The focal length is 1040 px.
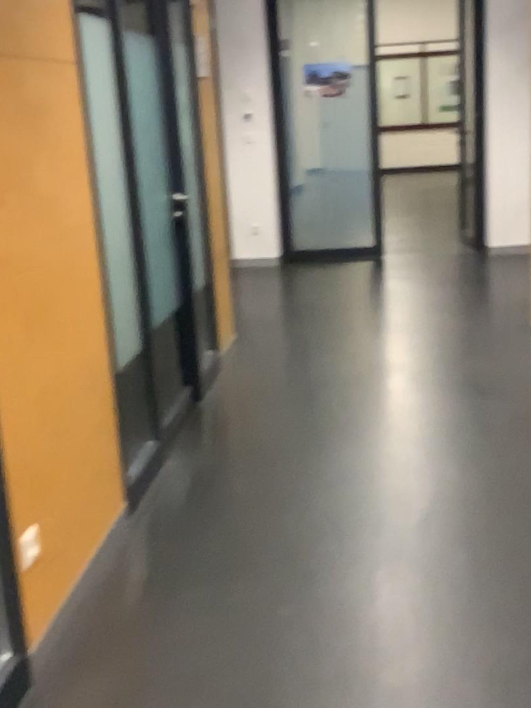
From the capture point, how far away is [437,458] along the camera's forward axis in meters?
4.13

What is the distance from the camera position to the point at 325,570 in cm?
322

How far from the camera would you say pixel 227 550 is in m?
3.41

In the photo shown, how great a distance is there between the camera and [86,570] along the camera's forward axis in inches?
129

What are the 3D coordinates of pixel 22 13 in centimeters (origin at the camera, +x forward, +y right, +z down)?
(286, -65, -92)

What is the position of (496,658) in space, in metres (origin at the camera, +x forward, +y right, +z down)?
(2.64, 0.59, 0.78)

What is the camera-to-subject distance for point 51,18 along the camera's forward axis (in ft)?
9.68

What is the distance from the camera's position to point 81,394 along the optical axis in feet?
11.1

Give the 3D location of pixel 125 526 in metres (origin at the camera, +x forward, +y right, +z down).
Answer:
(3.61, -0.48, 0.59)

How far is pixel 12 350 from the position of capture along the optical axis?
2.77m

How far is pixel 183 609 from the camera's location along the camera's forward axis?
303 centimetres

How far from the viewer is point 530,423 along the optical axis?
443cm
